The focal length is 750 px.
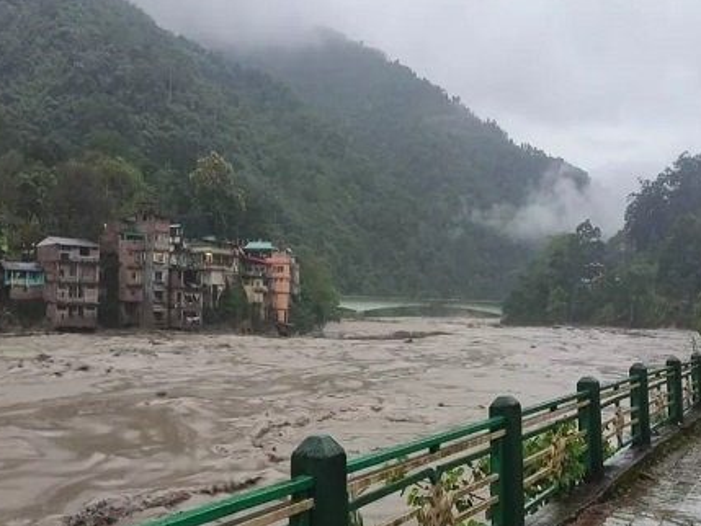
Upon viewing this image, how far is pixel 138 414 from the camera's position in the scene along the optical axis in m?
22.6

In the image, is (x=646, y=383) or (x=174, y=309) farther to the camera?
(x=174, y=309)

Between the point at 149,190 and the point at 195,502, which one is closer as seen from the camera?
the point at 195,502

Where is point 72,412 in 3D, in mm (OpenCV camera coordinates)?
(-8277, 4467, 22938)

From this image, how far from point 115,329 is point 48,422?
128 feet

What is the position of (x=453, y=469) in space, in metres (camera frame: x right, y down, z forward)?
(0.67, 1.34, 4.86)

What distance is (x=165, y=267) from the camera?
6108 cm

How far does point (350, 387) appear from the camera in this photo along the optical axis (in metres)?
30.7

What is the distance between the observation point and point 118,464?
52.4ft

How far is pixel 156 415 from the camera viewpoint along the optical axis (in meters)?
22.4

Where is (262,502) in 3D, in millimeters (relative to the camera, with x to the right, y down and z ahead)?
(-356, 968, 3067)

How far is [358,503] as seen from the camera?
389 cm

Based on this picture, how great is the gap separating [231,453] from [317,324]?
6130cm

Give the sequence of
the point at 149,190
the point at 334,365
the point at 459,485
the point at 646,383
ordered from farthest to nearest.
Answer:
the point at 149,190 → the point at 334,365 → the point at 646,383 → the point at 459,485

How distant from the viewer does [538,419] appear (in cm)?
612

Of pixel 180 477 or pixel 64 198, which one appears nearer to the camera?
pixel 180 477

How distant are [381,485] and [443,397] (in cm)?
2403

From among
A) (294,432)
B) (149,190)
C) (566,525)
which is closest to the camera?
(566,525)

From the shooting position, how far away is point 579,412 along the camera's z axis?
23.3ft

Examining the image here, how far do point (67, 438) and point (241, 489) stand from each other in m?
7.54

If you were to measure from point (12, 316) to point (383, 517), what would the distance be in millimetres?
50481

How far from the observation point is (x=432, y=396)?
1107 inches

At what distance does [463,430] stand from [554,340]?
66248 mm
